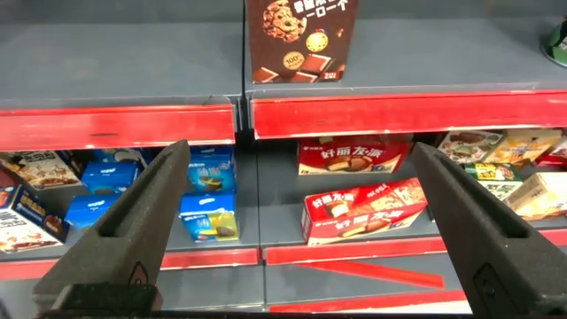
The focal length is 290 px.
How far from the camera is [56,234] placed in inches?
23.15

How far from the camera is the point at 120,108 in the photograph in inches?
10.81

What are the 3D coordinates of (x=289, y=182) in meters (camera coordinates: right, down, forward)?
(0.019, 0.057, 0.709)

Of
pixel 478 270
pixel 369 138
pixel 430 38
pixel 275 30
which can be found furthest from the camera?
pixel 369 138

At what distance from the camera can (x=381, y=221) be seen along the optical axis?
582 mm

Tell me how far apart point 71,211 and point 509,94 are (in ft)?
2.169

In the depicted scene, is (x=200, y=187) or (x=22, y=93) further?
(x=200, y=187)

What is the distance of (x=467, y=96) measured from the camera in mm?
291

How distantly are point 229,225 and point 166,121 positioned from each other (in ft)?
1.084

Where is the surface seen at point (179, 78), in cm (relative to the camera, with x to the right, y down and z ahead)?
(-10.4, -8.2, 29.5)

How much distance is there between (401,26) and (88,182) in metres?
0.601

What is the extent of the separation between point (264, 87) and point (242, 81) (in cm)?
2.7

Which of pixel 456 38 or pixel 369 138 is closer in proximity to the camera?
pixel 456 38

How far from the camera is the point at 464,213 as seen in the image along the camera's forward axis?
90 mm

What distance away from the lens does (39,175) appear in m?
0.648

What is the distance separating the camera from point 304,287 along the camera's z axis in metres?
0.884

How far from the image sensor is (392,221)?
58.9 cm
